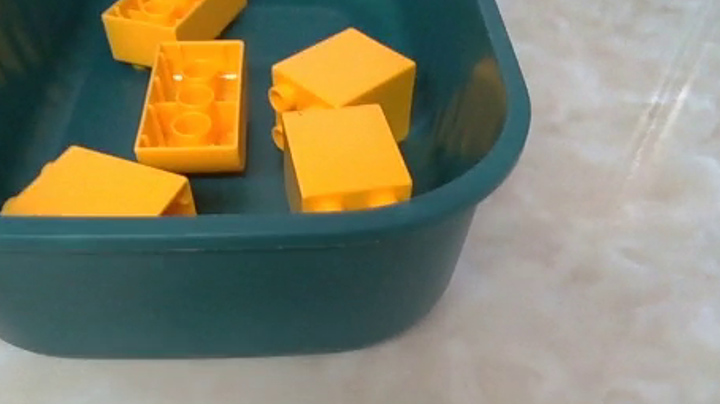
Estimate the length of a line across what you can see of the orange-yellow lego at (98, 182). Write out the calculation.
Real span ~ 4.2 cm
Endpoints: (32, 182), (187, 182)
Span in the image = 187 - 32 = 155 px
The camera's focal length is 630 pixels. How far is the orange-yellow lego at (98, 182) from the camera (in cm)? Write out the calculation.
Depth = focal length * real span / span in the image = 630 * 4.2 / 155 = 17.1 cm
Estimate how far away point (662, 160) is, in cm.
24.3
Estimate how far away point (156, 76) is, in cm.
21.7
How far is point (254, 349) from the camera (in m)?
0.166
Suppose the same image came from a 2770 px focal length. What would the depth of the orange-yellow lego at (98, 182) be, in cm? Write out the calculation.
Depth = focal length * real span / span in the image = 2770 * 4.2 / 155 = 75.1 cm
